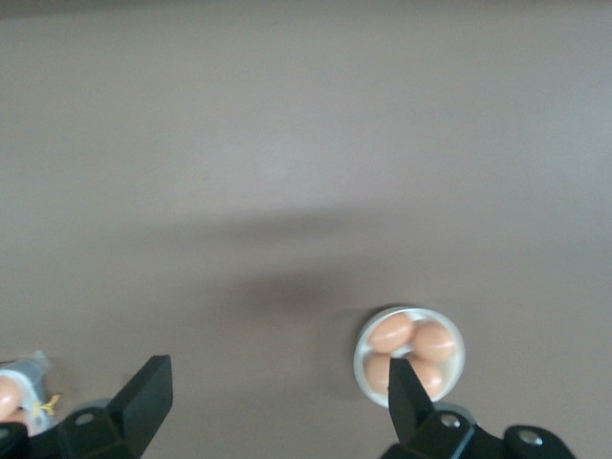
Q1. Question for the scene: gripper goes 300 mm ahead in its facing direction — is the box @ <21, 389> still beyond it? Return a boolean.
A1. false

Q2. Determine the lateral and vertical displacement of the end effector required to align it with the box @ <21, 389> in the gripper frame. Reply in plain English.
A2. To center the box @ <21, 389> on the tool axis, the gripper moves 12.1 in to the left and 5.7 in down.

